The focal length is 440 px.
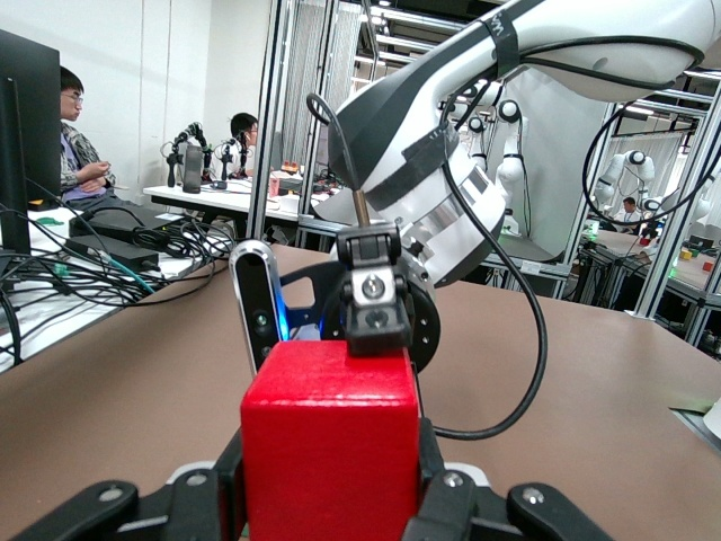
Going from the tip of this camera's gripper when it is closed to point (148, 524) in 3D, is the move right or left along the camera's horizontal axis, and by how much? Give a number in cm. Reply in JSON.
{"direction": "left", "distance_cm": 4.2}

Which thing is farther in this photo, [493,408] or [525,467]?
[493,408]

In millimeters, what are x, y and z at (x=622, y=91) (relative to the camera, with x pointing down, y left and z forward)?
(-184, -259, 433)

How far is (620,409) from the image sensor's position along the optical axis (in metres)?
0.724

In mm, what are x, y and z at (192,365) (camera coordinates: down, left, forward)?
(130, 247, 626)

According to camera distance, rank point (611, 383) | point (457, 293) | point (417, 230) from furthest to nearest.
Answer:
point (457, 293)
point (611, 383)
point (417, 230)

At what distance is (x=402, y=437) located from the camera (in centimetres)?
12.0

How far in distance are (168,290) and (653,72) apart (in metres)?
0.863

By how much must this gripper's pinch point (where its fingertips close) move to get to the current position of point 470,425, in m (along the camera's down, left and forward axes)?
(0.145, -0.158, 0.438)

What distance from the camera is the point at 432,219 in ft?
1.234

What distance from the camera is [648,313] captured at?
4.582ft

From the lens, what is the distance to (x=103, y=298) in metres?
0.804

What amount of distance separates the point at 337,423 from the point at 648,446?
0.686 m

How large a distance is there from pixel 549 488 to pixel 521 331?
0.976 metres

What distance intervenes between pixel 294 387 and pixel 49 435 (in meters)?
0.460

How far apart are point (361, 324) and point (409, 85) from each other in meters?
0.281

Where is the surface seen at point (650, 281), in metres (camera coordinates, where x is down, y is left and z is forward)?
(0.018, -0.914, 1.380)

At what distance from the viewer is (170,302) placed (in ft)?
2.751

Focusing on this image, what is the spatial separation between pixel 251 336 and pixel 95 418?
1.232 ft

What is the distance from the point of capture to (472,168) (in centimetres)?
39.0

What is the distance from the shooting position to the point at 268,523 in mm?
124

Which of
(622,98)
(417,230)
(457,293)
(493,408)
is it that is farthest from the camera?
(457,293)

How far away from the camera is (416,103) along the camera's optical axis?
1.196ft

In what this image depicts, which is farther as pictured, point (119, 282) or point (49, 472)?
point (119, 282)

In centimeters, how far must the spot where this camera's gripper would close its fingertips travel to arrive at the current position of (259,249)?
10.4

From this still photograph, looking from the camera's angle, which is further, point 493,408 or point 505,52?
point 493,408

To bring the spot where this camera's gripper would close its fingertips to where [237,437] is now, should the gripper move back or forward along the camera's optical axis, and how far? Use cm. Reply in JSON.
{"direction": "back", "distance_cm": 2.4}
